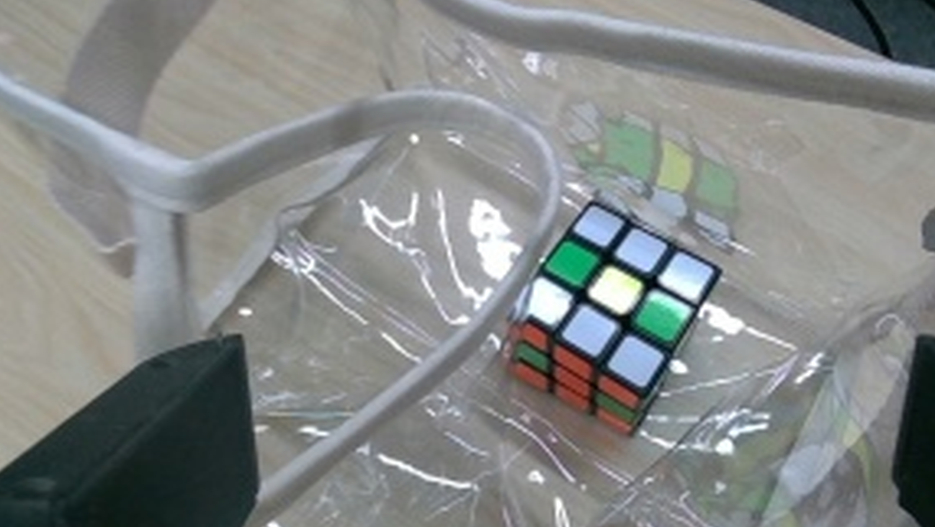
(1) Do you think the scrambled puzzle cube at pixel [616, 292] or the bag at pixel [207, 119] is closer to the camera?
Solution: The scrambled puzzle cube.
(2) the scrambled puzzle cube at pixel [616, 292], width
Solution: 5.4 cm.
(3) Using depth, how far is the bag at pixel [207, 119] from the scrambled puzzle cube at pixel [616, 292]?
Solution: 23.8 cm.
